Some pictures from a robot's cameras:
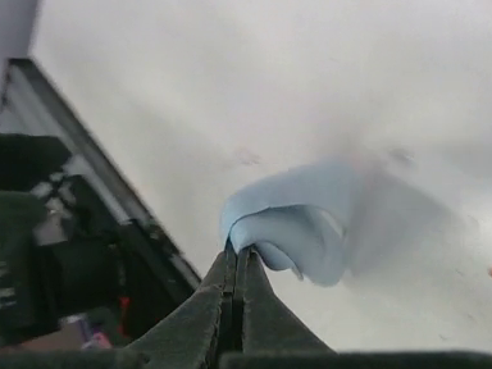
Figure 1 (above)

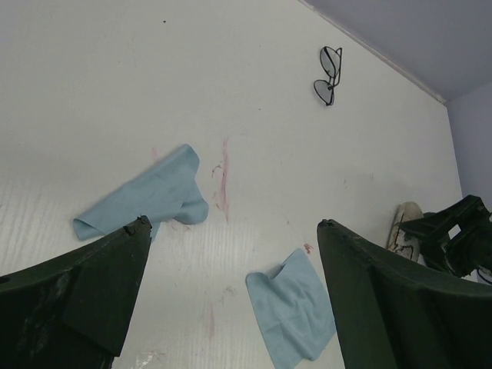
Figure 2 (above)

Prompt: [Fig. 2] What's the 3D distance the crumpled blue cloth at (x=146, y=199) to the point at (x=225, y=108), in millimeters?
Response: 172 millimeters

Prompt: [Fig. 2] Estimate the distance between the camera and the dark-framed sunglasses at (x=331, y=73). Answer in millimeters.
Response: 574 millimeters

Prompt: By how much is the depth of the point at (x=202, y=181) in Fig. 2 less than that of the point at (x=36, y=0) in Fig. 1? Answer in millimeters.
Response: 193 millimeters

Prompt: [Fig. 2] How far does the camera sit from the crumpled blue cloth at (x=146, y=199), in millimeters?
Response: 319 millimeters

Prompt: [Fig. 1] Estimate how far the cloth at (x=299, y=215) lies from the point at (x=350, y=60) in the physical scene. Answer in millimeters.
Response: 133 millimeters

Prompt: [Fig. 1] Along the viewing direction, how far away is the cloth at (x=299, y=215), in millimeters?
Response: 166 millimeters

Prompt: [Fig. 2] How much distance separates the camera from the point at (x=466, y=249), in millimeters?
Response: 454 millimeters

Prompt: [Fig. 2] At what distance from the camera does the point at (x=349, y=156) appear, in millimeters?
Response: 546 millimeters

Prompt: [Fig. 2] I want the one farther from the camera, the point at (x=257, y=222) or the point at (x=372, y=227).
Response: The point at (x=372, y=227)

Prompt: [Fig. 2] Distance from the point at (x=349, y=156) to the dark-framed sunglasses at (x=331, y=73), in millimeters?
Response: 165 millimeters

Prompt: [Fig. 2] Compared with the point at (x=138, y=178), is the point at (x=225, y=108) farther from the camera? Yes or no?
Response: Yes

